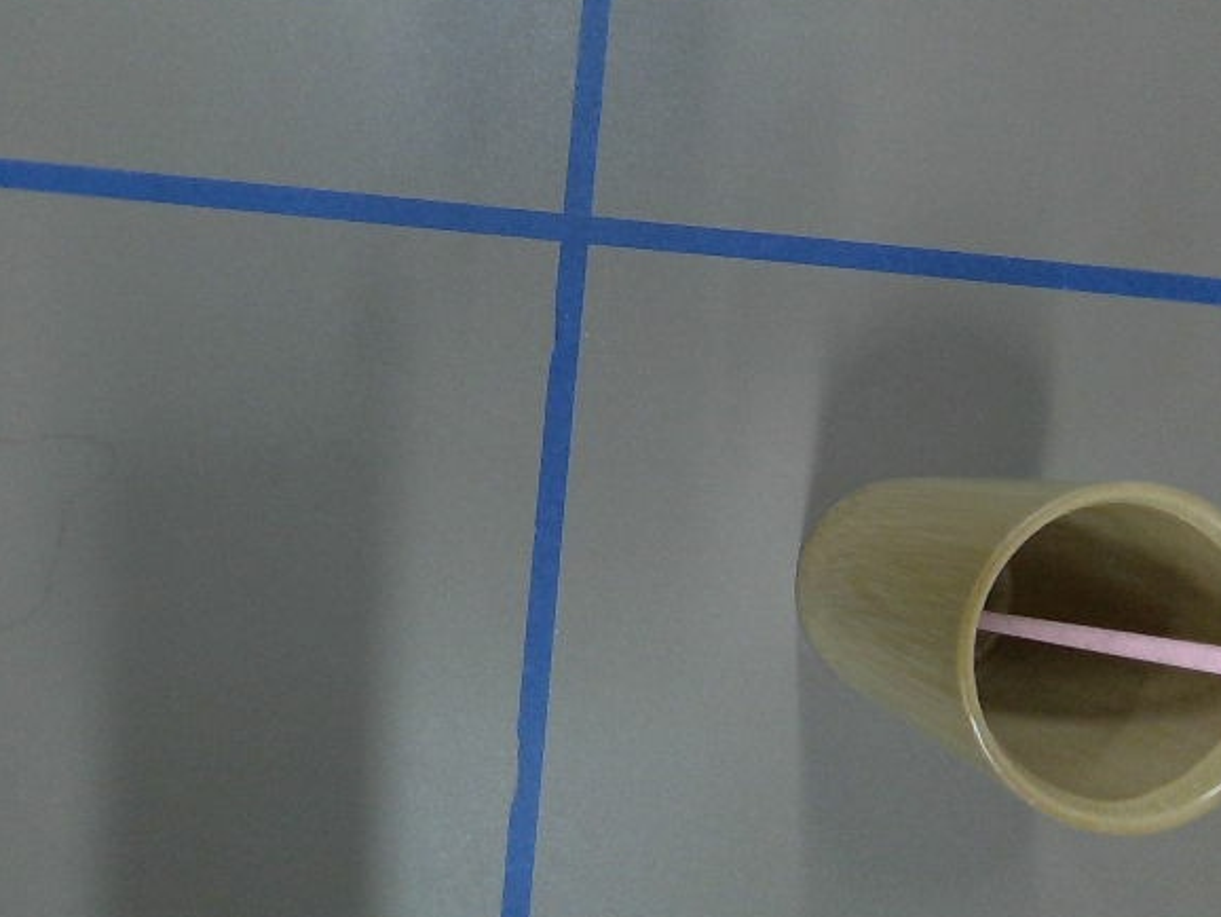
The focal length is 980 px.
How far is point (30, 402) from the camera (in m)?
0.339
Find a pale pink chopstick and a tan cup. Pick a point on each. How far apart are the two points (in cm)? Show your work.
Pale pink chopstick: pixel (1186, 653), depth ~ 23.6 cm
Tan cup: pixel (1120, 746), depth ~ 25.2 cm
Offset across the image ~ 2.8 cm
Depth offset = 25.2 - 23.6 = 1.6 cm
Total distance = sqrt(offset across the image**2 + depth offset**2) = sqrt(2.8**2 + 1.6**2) = 3.2 cm
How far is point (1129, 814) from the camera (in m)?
0.224
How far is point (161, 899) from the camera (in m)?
0.339
